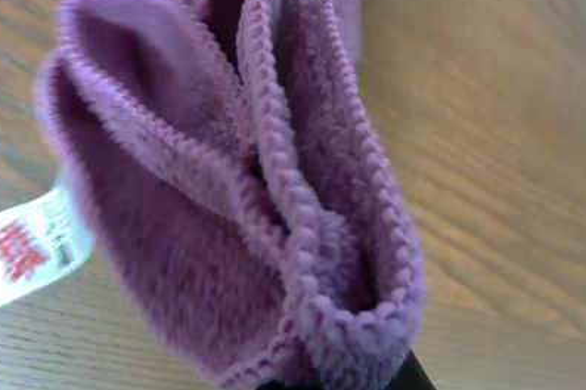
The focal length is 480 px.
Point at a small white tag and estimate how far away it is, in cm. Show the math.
Position in the image: (28, 244)
Endpoints: (2, 212), (40, 287)
Apparent span = √((40 - 2)² + (287 - 212)²) = 84 px
True span ≈ 3.2 cm
Distance from the camera = focal length · true span / apparent span = 480 · 3.2 / 84 = 18.3 cm
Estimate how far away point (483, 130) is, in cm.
29.3
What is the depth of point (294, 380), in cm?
6.2
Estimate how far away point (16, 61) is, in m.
0.175
